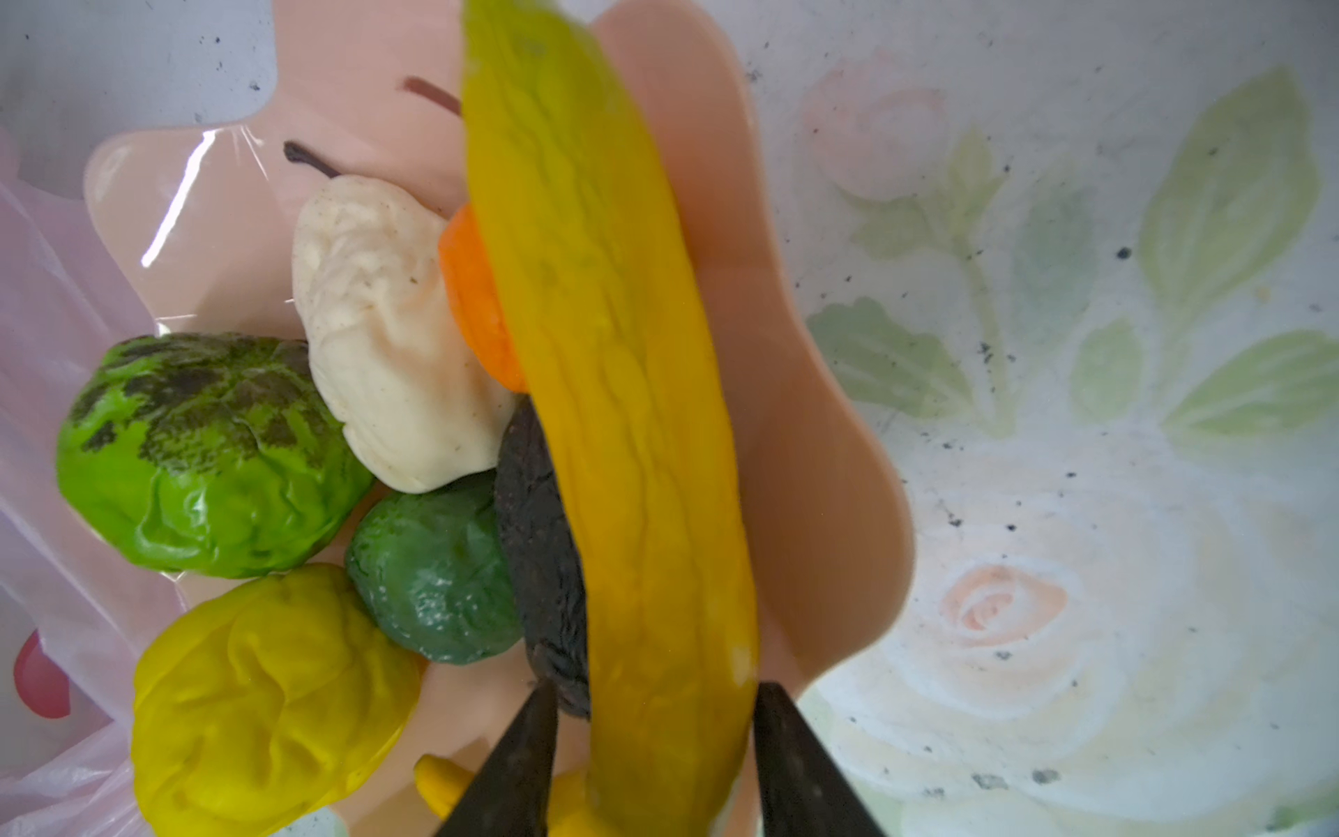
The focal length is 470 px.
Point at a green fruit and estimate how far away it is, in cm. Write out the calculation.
Pixel: (206, 466)
Edges: (203, 573), (227, 334)
Span in the image = sqrt((227 - 203)**2 + (573 - 334)**2) = 240 px
Actual span ~ 6.4 cm
Depth = focal length * actual span / span in the image = 470 * 6.4 / 240 = 12.5 cm
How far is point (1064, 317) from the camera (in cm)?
12.9
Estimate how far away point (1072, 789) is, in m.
0.139
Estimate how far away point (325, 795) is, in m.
0.133
